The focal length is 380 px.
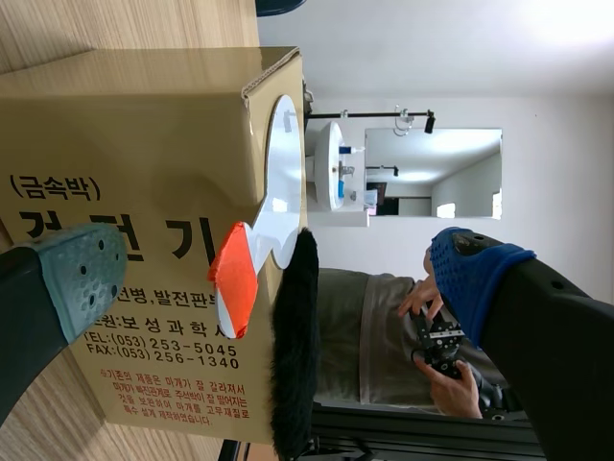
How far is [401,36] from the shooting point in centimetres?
174.6

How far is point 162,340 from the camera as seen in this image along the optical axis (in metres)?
0.156

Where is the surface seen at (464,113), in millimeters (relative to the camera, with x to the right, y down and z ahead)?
(975, -733, 2392)

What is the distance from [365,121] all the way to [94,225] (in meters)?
2.529

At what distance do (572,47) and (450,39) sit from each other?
23.35 inches

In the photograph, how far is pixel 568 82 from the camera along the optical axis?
6.956ft

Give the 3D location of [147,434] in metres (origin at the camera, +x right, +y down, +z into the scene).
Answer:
(-0.111, 0.138, 0.248)

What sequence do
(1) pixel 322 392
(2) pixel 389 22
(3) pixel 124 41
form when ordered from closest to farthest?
(3) pixel 124 41 → (1) pixel 322 392 → (2) pixel 389 22

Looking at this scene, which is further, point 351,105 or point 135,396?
point 351,105

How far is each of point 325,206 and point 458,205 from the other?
0.935 meters

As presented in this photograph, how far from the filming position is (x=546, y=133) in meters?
2.320

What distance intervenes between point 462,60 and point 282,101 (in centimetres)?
212.9

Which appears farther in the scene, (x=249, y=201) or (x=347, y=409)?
(x=347, y=409)

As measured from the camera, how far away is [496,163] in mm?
2443

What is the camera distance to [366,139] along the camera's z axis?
2.577 m

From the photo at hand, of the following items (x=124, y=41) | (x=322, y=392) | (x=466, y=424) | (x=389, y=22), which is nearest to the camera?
(x=124, y=41)

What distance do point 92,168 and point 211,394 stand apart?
0.112m

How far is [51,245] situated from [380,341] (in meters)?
1.032

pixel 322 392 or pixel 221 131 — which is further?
pixel 322 392

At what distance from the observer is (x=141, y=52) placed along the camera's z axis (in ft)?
0.578

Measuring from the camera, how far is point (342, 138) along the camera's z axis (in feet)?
7.880

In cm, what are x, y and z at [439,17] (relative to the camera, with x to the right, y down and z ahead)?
(54.7, -90.5, 159.7)

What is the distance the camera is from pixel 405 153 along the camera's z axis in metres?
2.572
